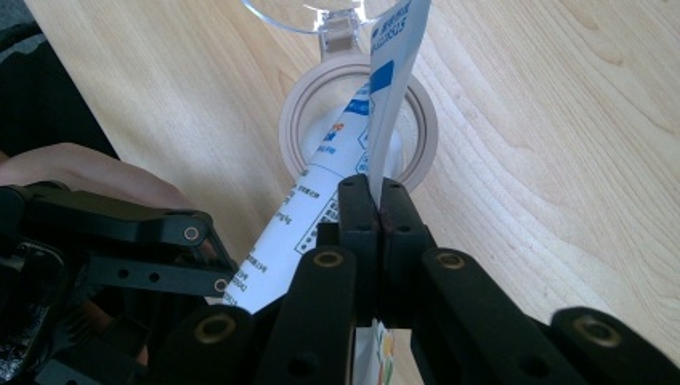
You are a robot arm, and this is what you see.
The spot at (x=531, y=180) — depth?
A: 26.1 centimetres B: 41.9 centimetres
A

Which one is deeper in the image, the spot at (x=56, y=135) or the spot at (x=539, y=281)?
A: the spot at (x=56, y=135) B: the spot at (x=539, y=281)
A

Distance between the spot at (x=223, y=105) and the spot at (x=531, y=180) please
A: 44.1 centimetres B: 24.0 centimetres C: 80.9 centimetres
B

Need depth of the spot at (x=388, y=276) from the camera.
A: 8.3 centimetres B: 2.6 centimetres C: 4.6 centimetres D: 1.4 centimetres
A

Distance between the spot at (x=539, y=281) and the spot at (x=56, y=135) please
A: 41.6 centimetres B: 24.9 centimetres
A

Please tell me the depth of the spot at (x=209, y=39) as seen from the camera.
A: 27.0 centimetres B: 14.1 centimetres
A

